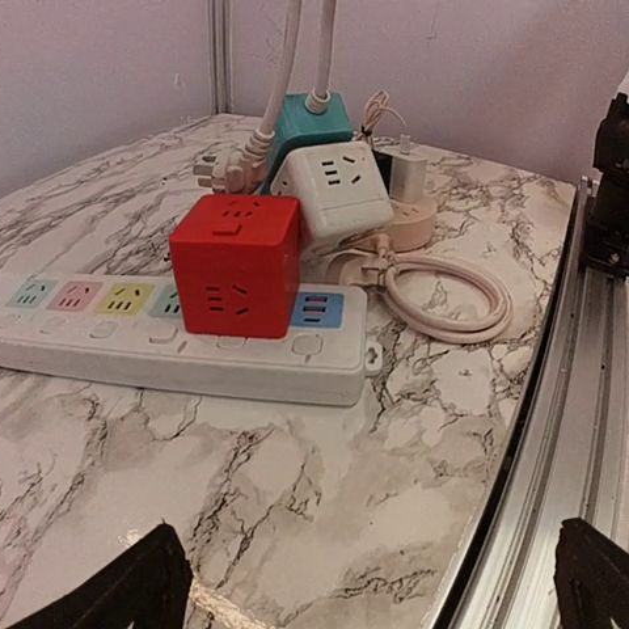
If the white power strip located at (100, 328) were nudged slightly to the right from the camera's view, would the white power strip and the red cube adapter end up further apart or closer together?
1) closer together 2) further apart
1)
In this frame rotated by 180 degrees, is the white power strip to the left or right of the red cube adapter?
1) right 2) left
1)
